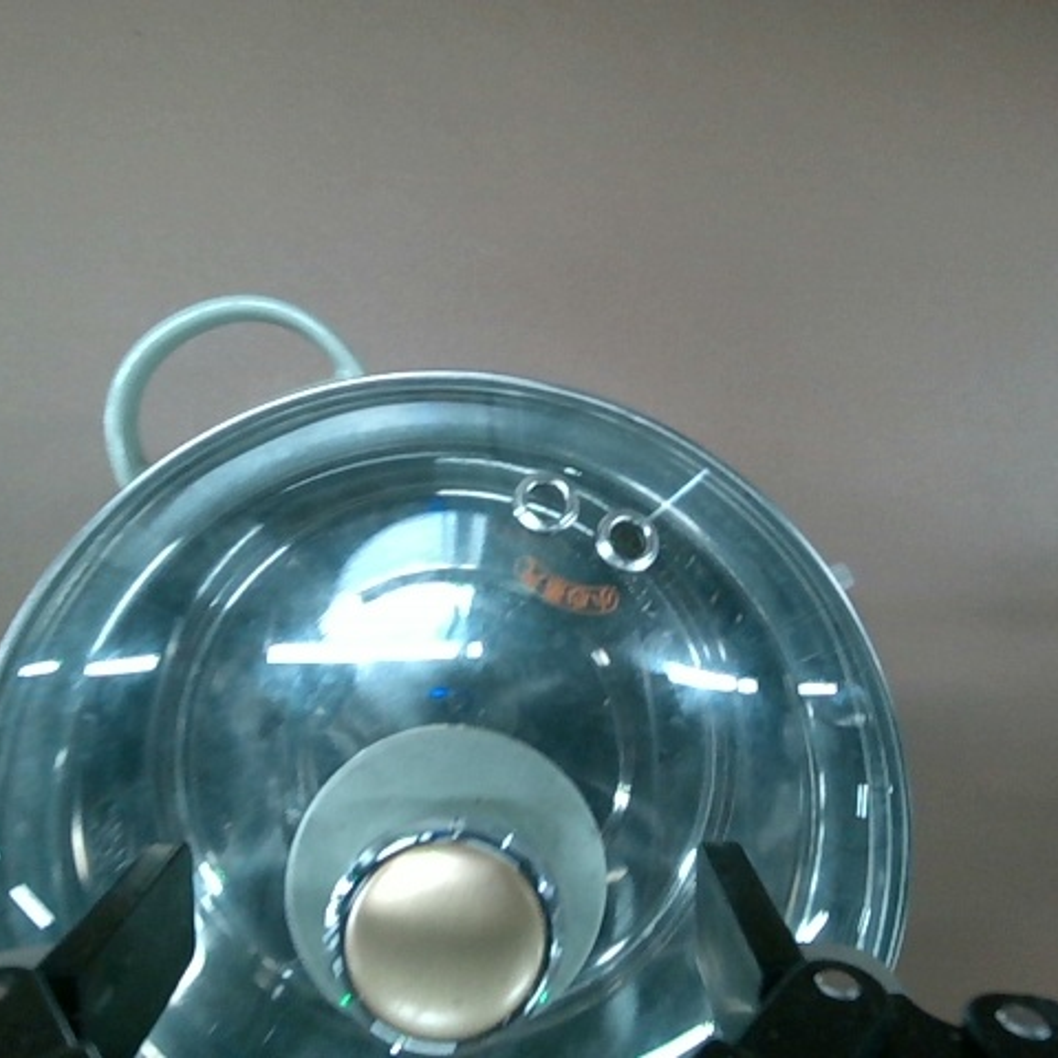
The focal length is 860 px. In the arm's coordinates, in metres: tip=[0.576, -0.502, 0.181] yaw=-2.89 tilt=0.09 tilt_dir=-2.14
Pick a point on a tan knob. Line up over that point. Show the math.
Tan knob: at (444, 944)
Spot straight below the gripper: (446, 861)
Offset right in the picture ≈ -0.002 m
Offset up in the picture ≈ -0.014 m
Picture right, in the arm's axes = (cos(yaw), sin(yaw)) = (cos(-2.89), sin(-2.89)) = (-0.969, -0.249)
Picture up, in the arm's axes = (-sin(yaw), cos(yaw)) = (0.249, -0.969)
Move = offset right × picture right + offset up × picture up = -0.002 × (-0.969, -0.249) + (-0.014) × (0.249, -0.969) = (-0.002, 0.014) m
Goal = tip + move = (0.576, -0.502) + (-0.002, 0.014) = (0.574, -0.488) m
Distance to move = √((-0.002)² + 0.014²) = 0.014 m
Lined up before moving (within 0.02 m)? 0.014 < 0.02, so yes
